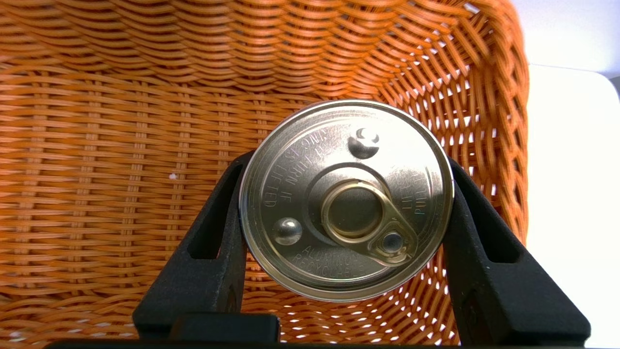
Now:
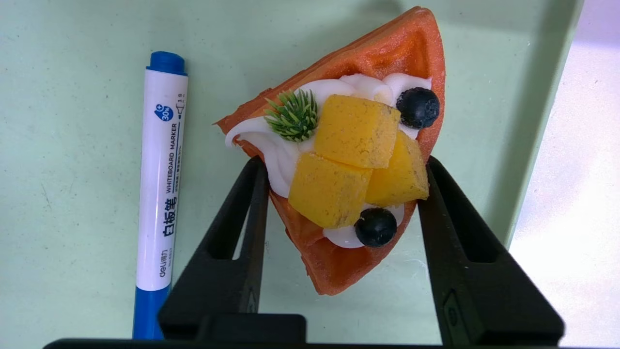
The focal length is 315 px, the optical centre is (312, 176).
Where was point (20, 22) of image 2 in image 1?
out of view
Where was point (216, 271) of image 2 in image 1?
on the gripper
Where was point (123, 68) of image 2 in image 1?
out of view
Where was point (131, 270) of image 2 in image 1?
out of view
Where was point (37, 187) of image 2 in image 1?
out of view
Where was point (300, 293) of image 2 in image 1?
out of view
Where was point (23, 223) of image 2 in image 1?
out of view
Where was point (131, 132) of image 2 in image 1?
out of view
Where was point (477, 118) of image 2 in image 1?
out of view
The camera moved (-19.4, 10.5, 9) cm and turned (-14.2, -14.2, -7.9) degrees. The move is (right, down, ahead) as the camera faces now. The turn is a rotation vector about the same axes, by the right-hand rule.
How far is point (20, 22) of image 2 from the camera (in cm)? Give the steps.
In image 1: out of view, so can't triangulate
Depth by eye ≈ 13.7 cm
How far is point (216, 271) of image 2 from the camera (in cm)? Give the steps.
In image 1: it moves with the camera, so can't triangulate
Depth by eye ≈ 7.8 cm
